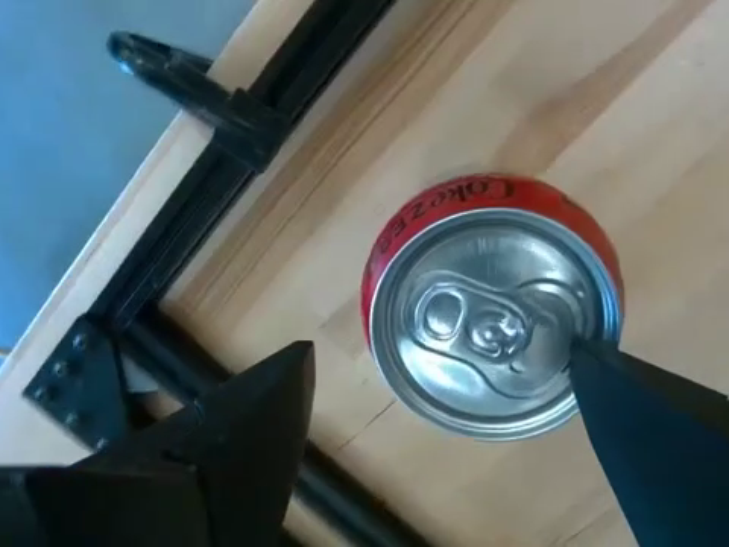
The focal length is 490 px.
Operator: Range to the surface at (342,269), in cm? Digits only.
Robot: 22.7
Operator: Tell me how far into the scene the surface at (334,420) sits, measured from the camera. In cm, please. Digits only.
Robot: 24.7
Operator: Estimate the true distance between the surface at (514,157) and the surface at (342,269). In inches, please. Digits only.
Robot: 3.5
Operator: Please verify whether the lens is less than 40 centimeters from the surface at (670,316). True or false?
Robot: true
